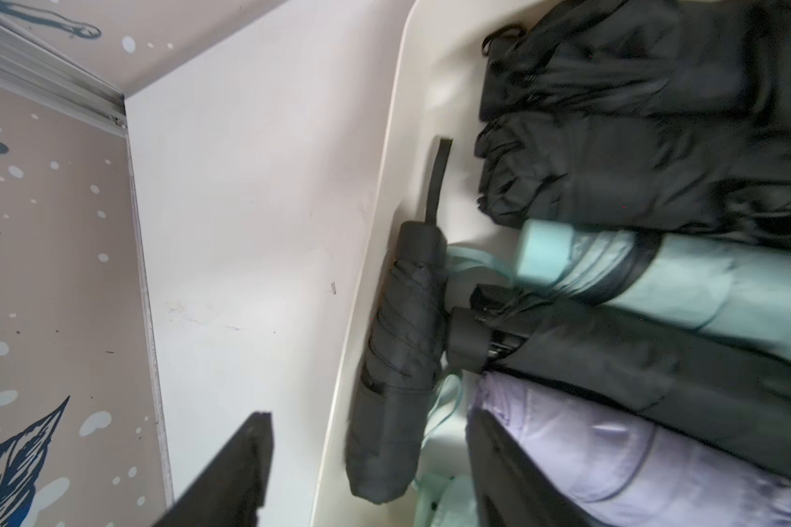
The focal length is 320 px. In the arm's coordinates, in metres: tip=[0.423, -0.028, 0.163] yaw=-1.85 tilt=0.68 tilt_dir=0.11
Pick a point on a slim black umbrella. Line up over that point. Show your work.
Slim black umbrella: at (400, 355)
Going straight down, the gripper lands at: (418, 362)
Error right in the picture ≈ -0.009 m
Error up in the picture ≈ 0.004 m
Picture right, in the arm's axes = (cos(yaw), sin(yaw)) = (cos(-1.85), sin(-1.85)) = (-0.276, -0.961)
Picture up, in the arm's axes = (-sin(yaw), cos(yaw)) = (0.961, -0.276)
Move = error right × picture right + error up × picture up = -0.009 × (-0.276, -0.961) + 0.004 × (0.961, -0.276) = (0.006, 0.008) m
Goal = tip + move = (0.423, -0.028) + (0.006, 0.008) = (0.429, -0.020) m
Length of the move = √(0.006² + 0.008²) = 0.010 m
Lined up to begin with (within 0.02 m)? 0.010 < 0.02, so yes
